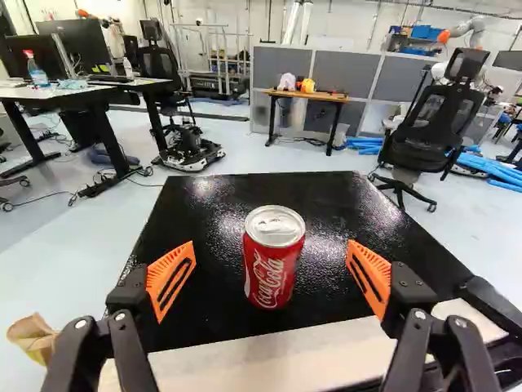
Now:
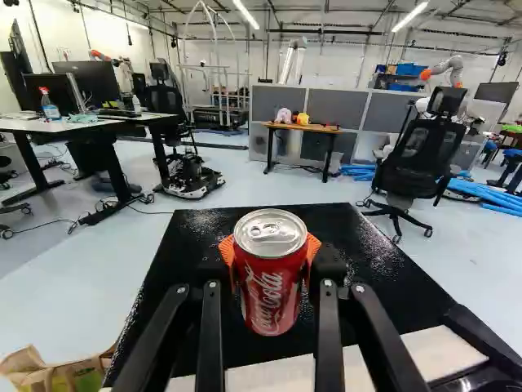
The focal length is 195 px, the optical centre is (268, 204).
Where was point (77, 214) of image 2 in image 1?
[75, 186]
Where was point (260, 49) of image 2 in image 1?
[262, 5]
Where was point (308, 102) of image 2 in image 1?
[314, 66]
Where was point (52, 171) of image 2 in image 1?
[47, 143]
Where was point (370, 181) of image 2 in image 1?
[376, 155]
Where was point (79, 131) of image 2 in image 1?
[69, 98]
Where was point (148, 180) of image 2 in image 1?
[146, 152]
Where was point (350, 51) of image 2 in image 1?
[362, 9]
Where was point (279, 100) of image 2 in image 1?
[282, 64]
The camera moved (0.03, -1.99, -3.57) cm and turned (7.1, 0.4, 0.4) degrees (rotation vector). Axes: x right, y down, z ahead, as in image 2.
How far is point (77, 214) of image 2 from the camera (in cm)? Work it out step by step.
Same point in image 1: (75, 186)
Lens distortion: small
With the camera's turn undone = (75, 186) rotated by (-7.1, -0.4, -0.4) degrees = (73, 212)
Disparity in x = 73 − 77 = -4 px, too small to triangulate
Estimated depth ≈ 178.9 cm
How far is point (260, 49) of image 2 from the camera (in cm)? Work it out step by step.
Same point in image 1: (262, 5)
Lens distortion: small
With the camera's turn undone = (262, 5) rotated by (-7.1, -0.4, -0.4) degrees = (260, 49)
Disparity in x = 260 − 260 = 0 px, too small to triangulate
Estimated depth ≈ 638.2 cm
